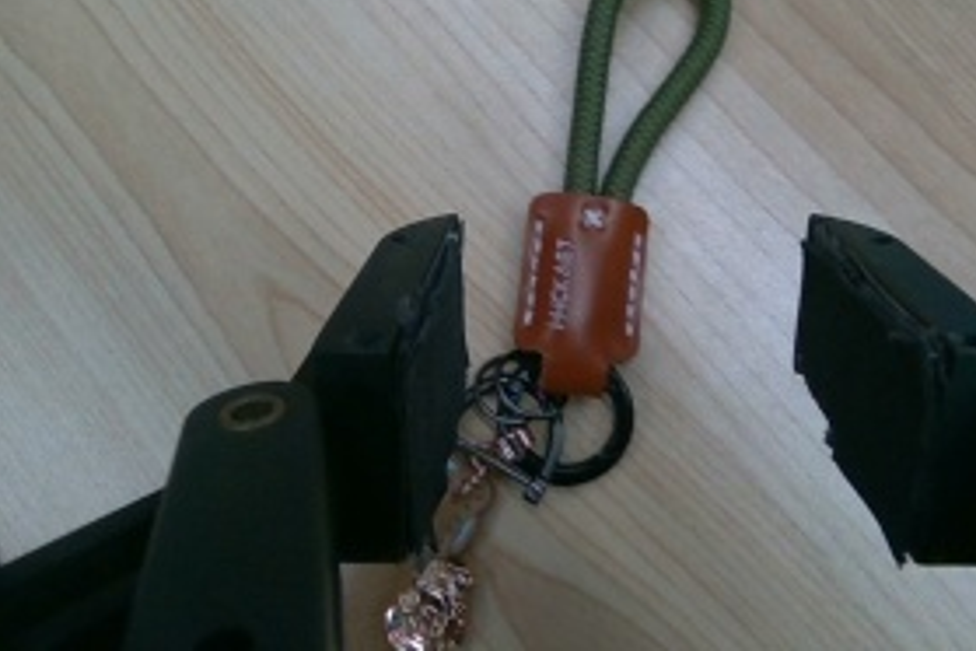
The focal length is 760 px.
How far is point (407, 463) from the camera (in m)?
0.073
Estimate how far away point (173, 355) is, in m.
0.162
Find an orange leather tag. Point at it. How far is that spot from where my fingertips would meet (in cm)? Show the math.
Where the fingertips would meet: at (629, 274), depth ≈ 11.2 cm
Orange leather tag: at (578, 327), depth ≈ 14.9 cm
Forward = object depth − fingertip depth = 14.9 − 11.2 = 3.7 cm
Right of the fingertips ≈ -0.7 cm
Down from the fingertips ≈ 1.2 cm
Total distance = √(forward² + right² + down²) = √(3.7² + (-0.7)² + 1.2²) = 4.0 cm
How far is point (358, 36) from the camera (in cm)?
17.7
